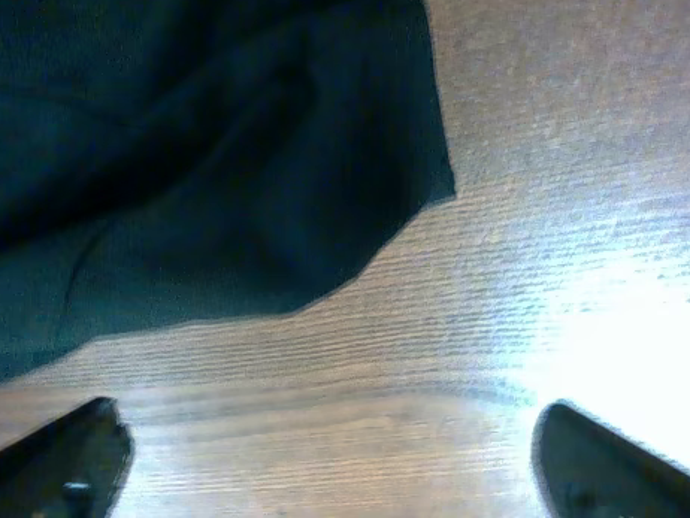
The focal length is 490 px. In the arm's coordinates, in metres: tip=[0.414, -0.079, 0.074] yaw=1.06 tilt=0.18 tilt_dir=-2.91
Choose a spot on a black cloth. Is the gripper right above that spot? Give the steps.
Black cloth: pixel (153, 150)
Spot straight below the gripper: (359, 279)
Gap right in the image: about -0.070 m
Gap up in the image: about 0.045 m
Image right, in the arm's axes = (cos(yaw), sin(yaw)) = (cos(1.06), sin(1.06)) = (0.489, 0.872)
Image up, in the arm's axes = (-sin(yaw), cos(yaw)) = (-0.872, 0.489)
Move = gap right * image right + gap up * image up = -0.070 * (0.489, 0.872) + 0.045 * (-0.872, 0.489) = (-0.073, -0.039) m
Target = tip + move = (0.414, -0.079) + (-0.073, -0.039) = (0.341, -0.118) m
Length of the move = sqrt((-0.073)^2 + (-0.039)^2) = 0.083 m
Lined up (within 0.02 m)? 0.083 >= 0.02, so no
